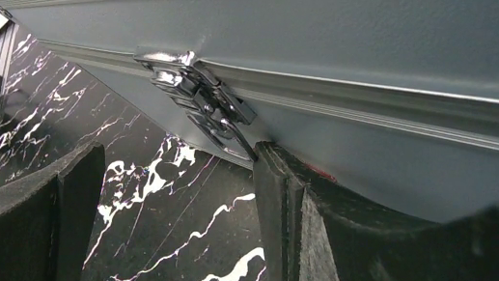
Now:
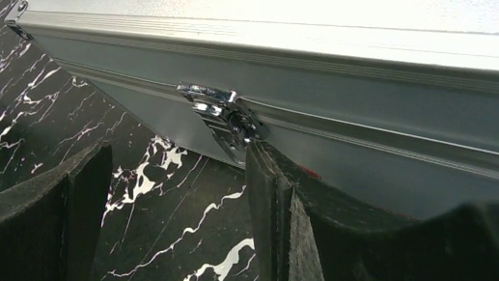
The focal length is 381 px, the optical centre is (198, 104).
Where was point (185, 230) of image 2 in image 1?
[192, 234]
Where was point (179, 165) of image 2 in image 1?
[191, 162]
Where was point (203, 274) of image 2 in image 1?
out of view
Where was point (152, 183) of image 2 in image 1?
[163, 182]
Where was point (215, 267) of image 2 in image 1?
[221, 280]
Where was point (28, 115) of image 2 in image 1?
[56, 111]
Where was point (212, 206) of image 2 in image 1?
[223, 208]
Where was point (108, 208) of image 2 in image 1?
[117, 207]
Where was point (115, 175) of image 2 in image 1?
[127, 172]
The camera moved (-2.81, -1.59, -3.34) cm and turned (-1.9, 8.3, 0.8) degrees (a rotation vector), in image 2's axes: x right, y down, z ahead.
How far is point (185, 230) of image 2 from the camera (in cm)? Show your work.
Match in image 1: (192, 234)
Lens distortion: small
Corrected for the turn = (192, 234) rotated by (1.9, -8.3, -0.8) degrees = (138, 222)
Parallax in x = 138 - 185 = -47 px
Pixels from centre = 138 - 198 = -60 px
Depth = (focal length × move right - pixels from centre × move ahead) / parallax = (381 × (-2.81) - (-60) × (-3.34)) / (-47) = (-1070.61 - 200.4) / (-47) = -1271.01 / (-47) = 27.0 cm
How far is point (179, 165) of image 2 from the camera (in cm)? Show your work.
Match in image 1: (191, 162)
Lens distortion: small
Corrected for the turn = (191, 162) rotated by (1.9, -8.3, -0.8) degrees = (136, 150)
Parallax in x = 136 - 179 = -43 px
Pixels from centre = 136 - 198 = -62 px
Depth = (focal length × move right - pixels from centre × move ahead) / parallax = (381 × (-2.81) - (-62) × (-3.34)) / (-43) = (-1070.61 - 207.08) / (-43) = -1277.69 / (-43) = 29.7 cm
